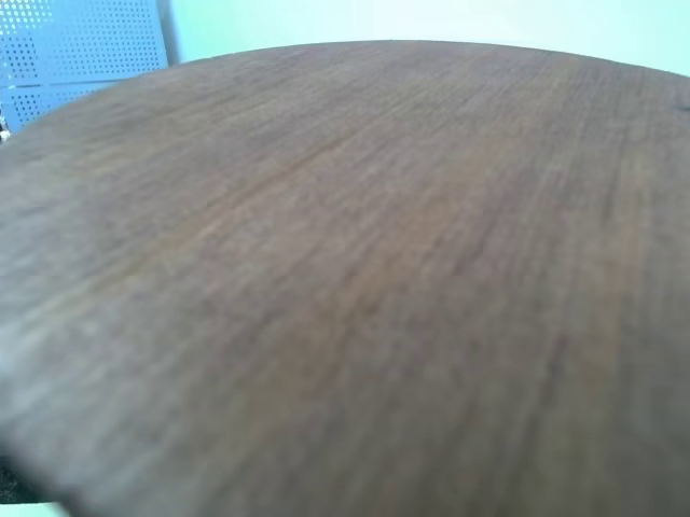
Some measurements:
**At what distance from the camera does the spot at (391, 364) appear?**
6.7 centimeters

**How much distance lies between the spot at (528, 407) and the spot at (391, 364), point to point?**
2.1 centimeters

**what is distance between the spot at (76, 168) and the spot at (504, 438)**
12.1 centimeters

